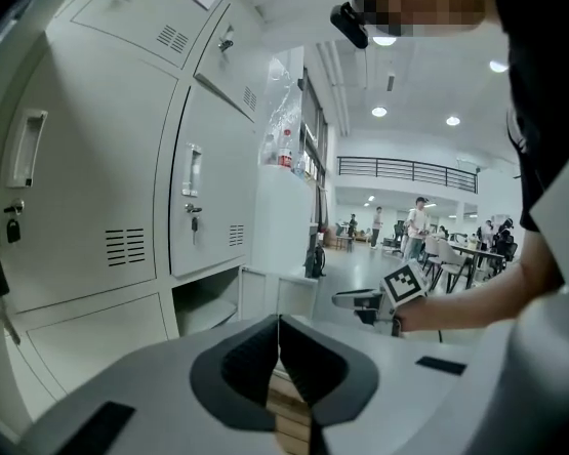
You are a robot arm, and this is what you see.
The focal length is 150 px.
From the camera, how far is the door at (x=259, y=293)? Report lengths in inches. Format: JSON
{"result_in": 19.1}
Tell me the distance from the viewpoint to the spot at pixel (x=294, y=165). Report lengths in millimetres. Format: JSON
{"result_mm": 827}
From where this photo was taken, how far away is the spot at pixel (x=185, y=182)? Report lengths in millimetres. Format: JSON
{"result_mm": 270}
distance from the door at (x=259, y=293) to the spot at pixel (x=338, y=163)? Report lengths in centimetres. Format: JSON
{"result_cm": 531.3}
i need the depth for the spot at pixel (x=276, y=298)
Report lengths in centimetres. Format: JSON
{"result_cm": 46.6}
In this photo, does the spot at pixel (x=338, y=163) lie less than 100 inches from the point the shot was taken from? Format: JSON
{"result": false}
